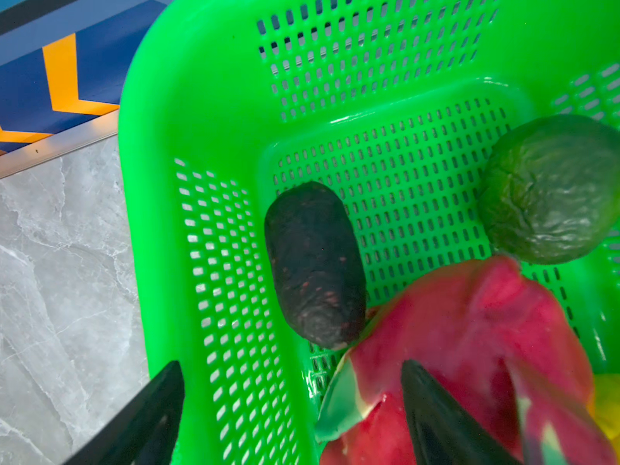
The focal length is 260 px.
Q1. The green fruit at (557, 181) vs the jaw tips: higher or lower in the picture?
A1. Higher.

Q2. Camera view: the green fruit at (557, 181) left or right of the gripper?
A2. Right.

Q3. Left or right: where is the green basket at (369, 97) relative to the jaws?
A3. Right.

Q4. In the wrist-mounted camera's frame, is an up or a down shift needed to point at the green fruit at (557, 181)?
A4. Up.

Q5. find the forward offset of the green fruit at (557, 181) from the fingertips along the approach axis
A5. 0.056 m.

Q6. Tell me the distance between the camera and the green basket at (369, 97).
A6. 0.184 m.

